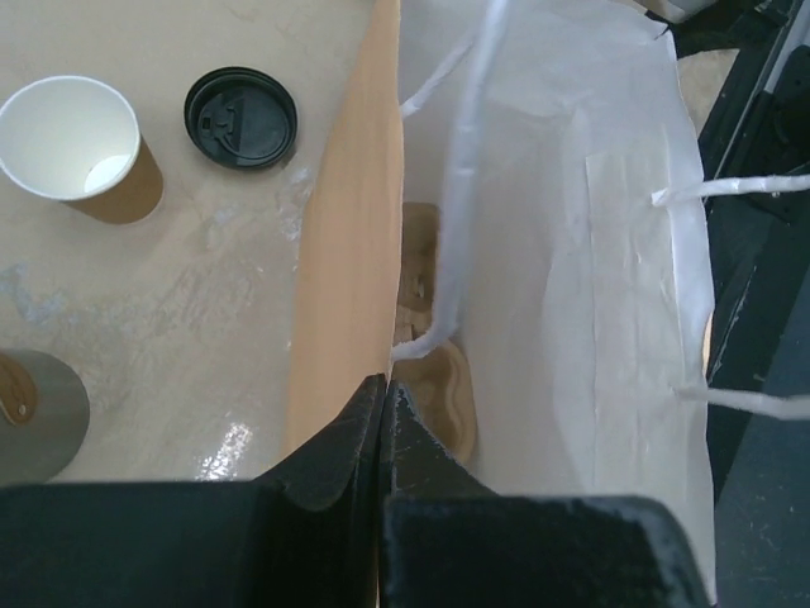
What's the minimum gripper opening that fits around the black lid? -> 9.1 centimeters.
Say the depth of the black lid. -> 42.7 centimeters.
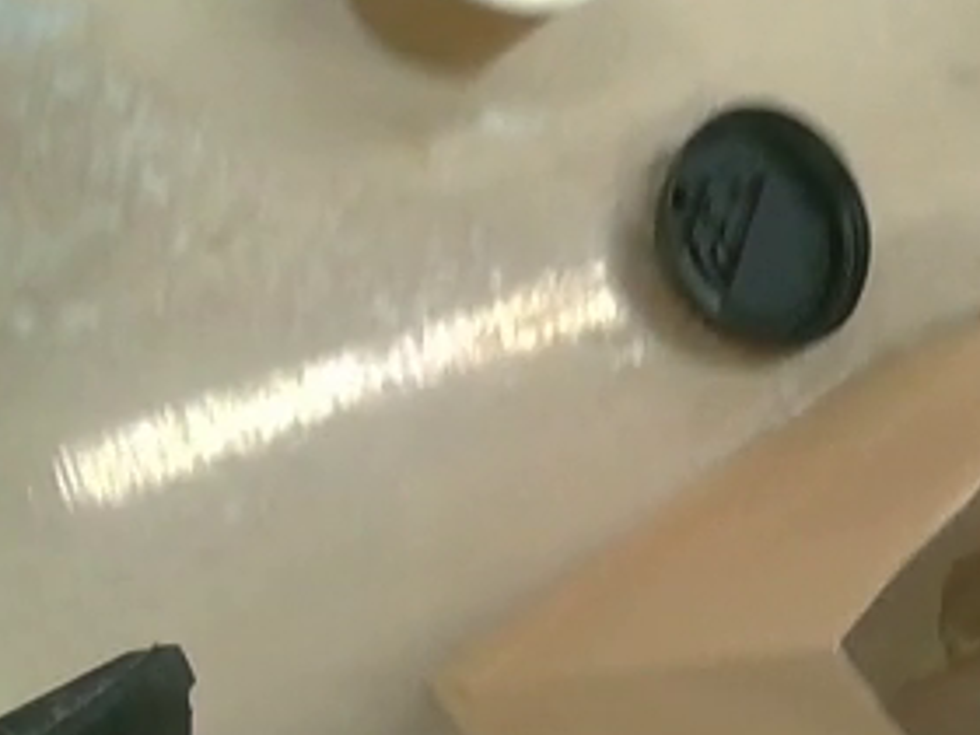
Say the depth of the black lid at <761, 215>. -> 51.2 centimeters.
